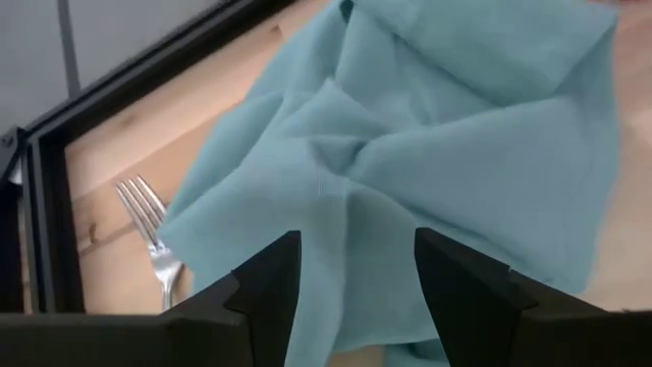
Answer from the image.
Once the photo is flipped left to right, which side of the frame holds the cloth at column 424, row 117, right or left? left
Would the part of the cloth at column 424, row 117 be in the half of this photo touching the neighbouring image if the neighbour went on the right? yes
